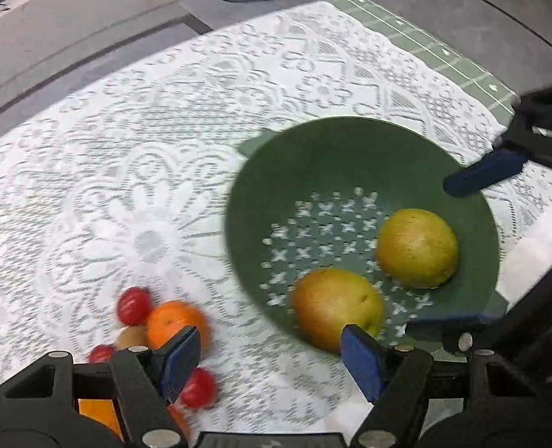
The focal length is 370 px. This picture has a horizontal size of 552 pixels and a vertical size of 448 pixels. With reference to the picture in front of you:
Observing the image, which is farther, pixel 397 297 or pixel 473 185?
pixel 397 297

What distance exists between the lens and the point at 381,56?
1.571 ft

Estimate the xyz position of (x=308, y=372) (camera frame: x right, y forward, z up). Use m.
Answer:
(0.025, 0.262, -0.112)

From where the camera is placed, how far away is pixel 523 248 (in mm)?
315

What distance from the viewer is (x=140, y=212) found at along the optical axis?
33.8 centimetres

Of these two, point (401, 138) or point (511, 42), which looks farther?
point (511, 42)

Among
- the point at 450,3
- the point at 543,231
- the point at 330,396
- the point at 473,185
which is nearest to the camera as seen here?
the point at 473,185

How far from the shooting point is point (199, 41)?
500mm

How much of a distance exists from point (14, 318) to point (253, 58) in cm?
43.1

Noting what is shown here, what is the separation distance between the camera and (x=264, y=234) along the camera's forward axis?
306mm

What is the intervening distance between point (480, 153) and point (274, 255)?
27.8cm

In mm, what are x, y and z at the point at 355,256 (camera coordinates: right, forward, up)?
(69, 312, -28)

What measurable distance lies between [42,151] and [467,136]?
52.6 cm

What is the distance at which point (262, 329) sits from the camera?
28.1 cm

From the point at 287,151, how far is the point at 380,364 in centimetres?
21.2

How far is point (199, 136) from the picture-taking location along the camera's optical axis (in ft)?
1.281

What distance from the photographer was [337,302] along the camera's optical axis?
23.0 centimetres

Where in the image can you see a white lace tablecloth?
(111, 193)
